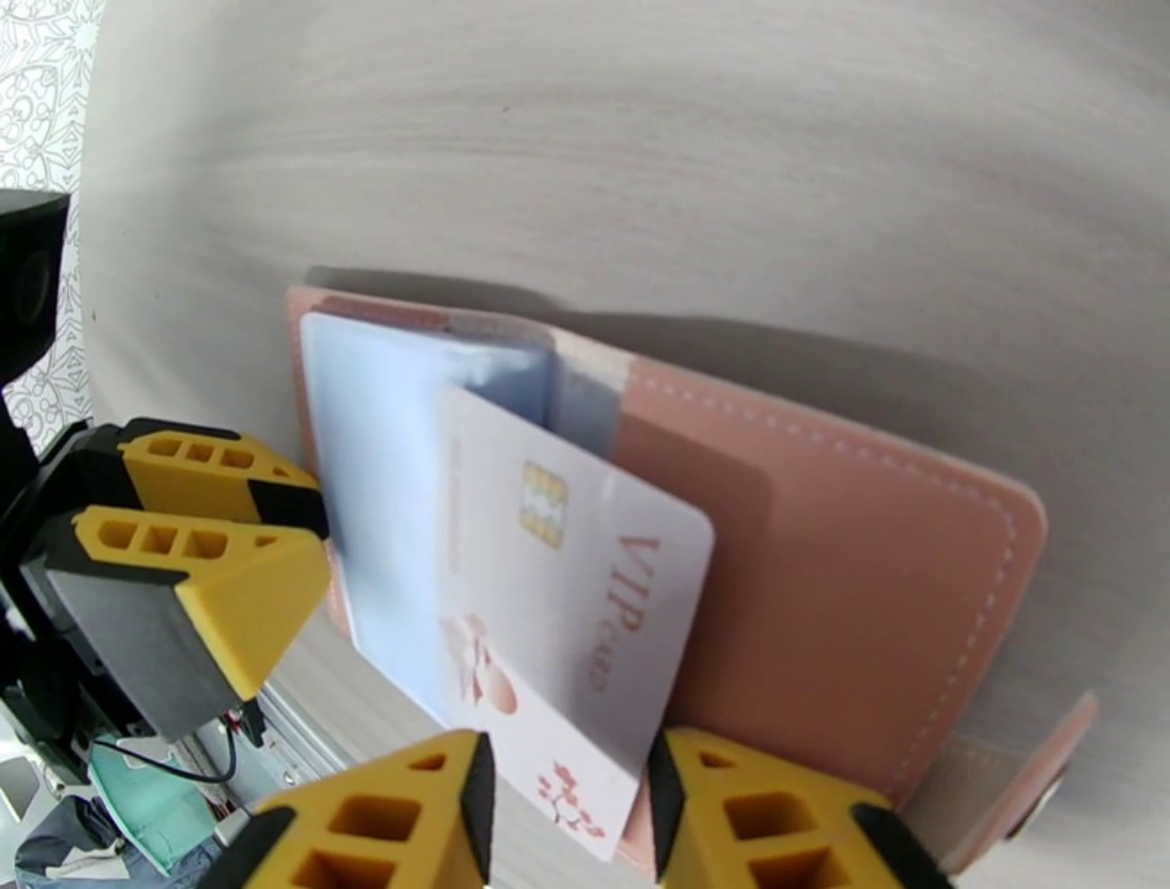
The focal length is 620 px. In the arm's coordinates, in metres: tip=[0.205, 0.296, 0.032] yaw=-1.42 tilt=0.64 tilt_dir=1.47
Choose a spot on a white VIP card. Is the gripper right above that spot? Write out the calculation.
White VIP card: pixel (571, 585)
Going straight down, the gripper lands at: (608, 748)
Offset right in the picture ≈ -0.007 m
Offset up in the picture ≈ 0.029 m
Picture right, in the arm's axes = (cos(yaw), sin(yaw)) = (cos(-1.42), sin(-1.42)) = (0.150, -0.989)
Picture up, in the arm's axes = (-sin(yaw), cos(yaw)) = (0.989, 0.150)
Move = offset right · picture right + offset up · picture up = -0.007 · (0.150, -0.989) + 0.029 · (0.989, 0.150) = (0.028, 0.011) m
Goal = tip + move = (0.205, 0.296) + (0.028, 0.011) = (0.233, 0.307) m
Length of the move = √(0.028² + 0.011²) = 0.030 m
Lined up (within 0.02 m)? 0.030 ≥ 0.02, so no
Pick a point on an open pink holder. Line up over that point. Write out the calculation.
Open pink holder: pixel (834, 585)
Going straight down, the gripper lands at: (608, 748)
Offset right in the picture ≈ 0.029 m
Offset up in the picture ≈ 0.037 m
Picture right, in the arm's axes = (cos(yaw), sin(yaw)) = (cos(-1.42), sin(-1.42)) = (0.150, -0.989)
Picture up, in the arm's axes = (-sin(yaw), cos(yaw)) = (0.989, 0.150)
Move = offset right · picture right + offset up · picture up = 0.029 · (0.150, -0.989) + 0.037 · (0.989, 0.150) = (0.041, -0.023) m
Goal = tip + move = (0.205, 0.296) + (0.041, -0.023) = (0.246, 0.273) m
Length of the move = √(0.041² + (-0.023)²) = 0.047 m
Lined up before moving (within 0.02 m)? 0.047 ≥ 0.02, so no
